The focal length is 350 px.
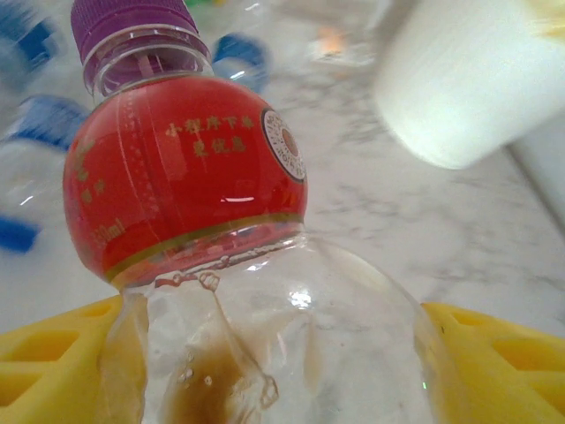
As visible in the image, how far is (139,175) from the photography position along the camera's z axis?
0.231 ft

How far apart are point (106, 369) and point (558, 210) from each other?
2.536 feet

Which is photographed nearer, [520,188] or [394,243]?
[394,243]

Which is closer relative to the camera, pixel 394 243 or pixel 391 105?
pixel 394 243

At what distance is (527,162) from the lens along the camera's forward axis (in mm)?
660

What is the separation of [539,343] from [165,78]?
99 millimetres

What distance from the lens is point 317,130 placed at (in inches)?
17.67

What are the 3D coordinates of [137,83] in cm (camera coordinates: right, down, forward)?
(-3.3, -2.9, 7.9)

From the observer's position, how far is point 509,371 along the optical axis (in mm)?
61

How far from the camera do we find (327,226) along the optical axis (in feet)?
1.245

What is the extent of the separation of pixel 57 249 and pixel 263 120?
0.251 m

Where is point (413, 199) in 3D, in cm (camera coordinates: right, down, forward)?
(17.6, -1.5, 46.0)

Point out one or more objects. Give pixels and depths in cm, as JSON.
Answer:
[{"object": "red-labelled bottle", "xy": [185, 168], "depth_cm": 7.1}]

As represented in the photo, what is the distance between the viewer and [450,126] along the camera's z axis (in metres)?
0.451

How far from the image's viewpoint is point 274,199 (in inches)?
3.15

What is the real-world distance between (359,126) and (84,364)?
473 millimetres

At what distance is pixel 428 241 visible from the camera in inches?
17.02

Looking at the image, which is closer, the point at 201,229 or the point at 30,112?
the point at 201,229
